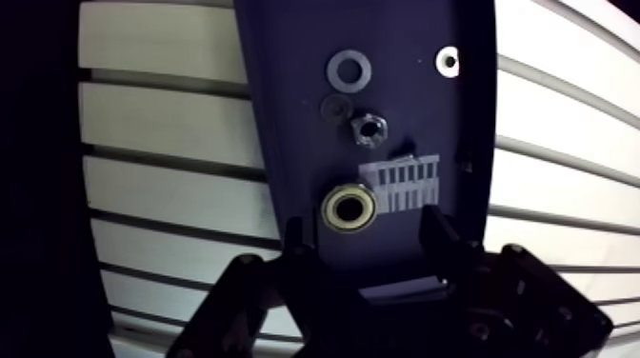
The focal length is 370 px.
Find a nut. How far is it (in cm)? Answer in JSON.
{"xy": [370, 125], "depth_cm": 19.5}
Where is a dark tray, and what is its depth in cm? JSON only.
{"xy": [436, 109], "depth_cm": 19.6}
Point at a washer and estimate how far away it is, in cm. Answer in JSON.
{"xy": [348, 55], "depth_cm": 18.0}
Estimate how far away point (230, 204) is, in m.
0.229
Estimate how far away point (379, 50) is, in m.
0.182
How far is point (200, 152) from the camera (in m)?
0.212
